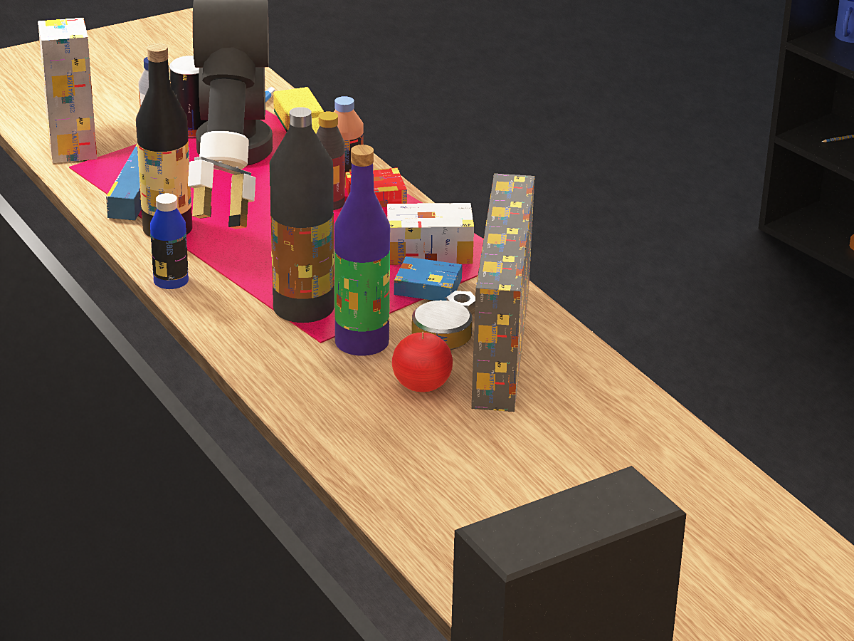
Operator: Which of the box at 67,90 and the bottle at 361,263 is at the greater distance from the camera? Reply in plain English.
Robot: Between the bottle at 361,263 and the box at 67,90, the one that lies farther from the camera is the box.
Operator: Judge whether point 294,175 lies more than 1 m away from the camera. (Y/N)
Robot: Y
Operator: Please estimate how far the bottle at 361,263 lies from the box at 67,90. Answer in m. Roughly is fine. Reply in plain English.
Robot: Straight-line distance, the bottle at 361,263 to the box at 67,90: 0.7 m.
Operator: From the camera, how far is point 721,333 in m? Roughly is fine. Reply in plain English.
Robot: From the lens, point 721,333 is about 4.3 m away.
Operator: Depth of point 462,596 from the viewer in m? Roughly is fine. Reply in plain English.
Robot: From the lens, point 462,596 is about 1.9 m away.
Operator: Range to point 638,190 in m? Roughly is fine. Reply in plain English.
Robot: The camera sees point 638,190 at a depth of 4.9 m.
Operator: So is point 443,288 further from the camera than 1.7 m, would you say? (Y/N)
Robot: Y
Operator: What's the distance to point 203,570 from the camera position in m? Roughly is fine. Reply in plain English.
Robot: Along the camera's viewing axis, point 203,570 is 2.4 m out.
